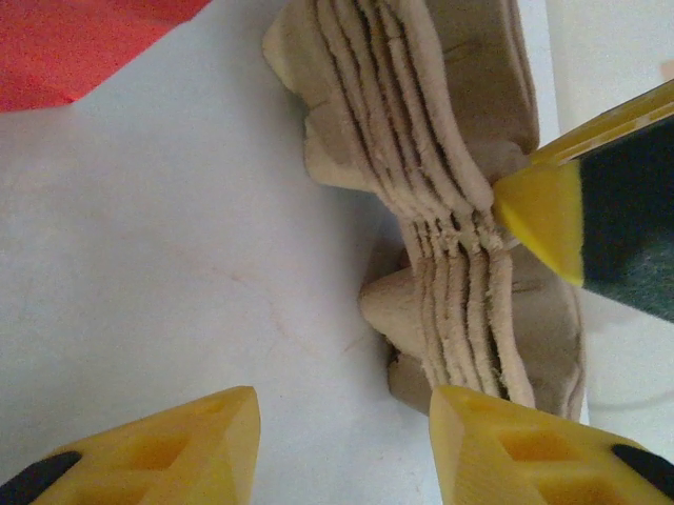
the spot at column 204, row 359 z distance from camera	12 cm
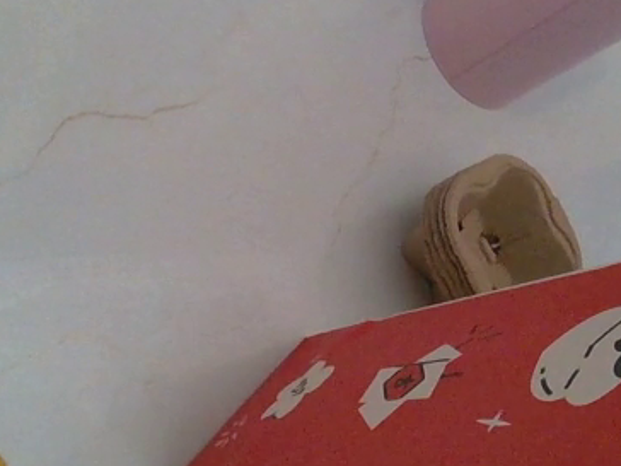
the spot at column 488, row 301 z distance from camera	23 cm
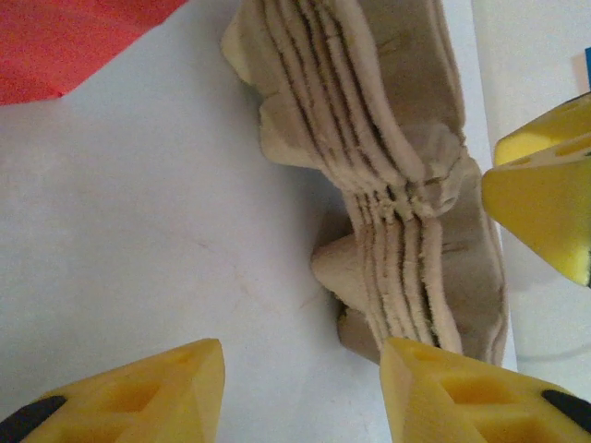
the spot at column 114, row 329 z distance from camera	11 cm
